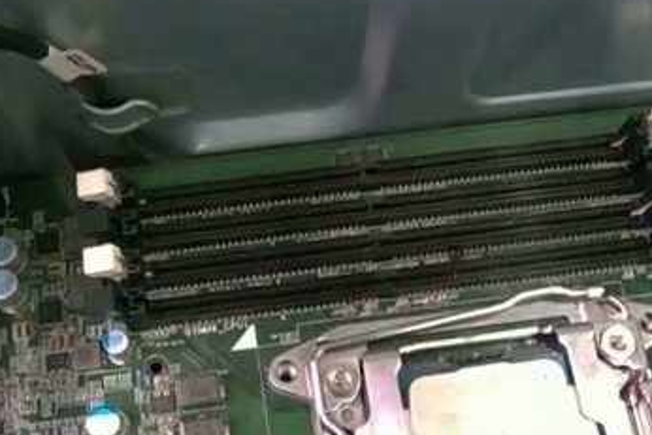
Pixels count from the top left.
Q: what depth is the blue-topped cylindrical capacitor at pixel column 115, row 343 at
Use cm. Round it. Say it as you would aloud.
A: Eighteen centimetres.
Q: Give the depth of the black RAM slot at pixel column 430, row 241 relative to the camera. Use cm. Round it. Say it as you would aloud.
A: Nineteen centimetres.
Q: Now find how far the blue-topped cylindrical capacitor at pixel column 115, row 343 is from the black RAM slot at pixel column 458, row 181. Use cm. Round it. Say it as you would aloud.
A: Ten centimetres.
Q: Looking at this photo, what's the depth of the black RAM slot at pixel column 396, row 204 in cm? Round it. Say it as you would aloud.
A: Twenty centimetres.
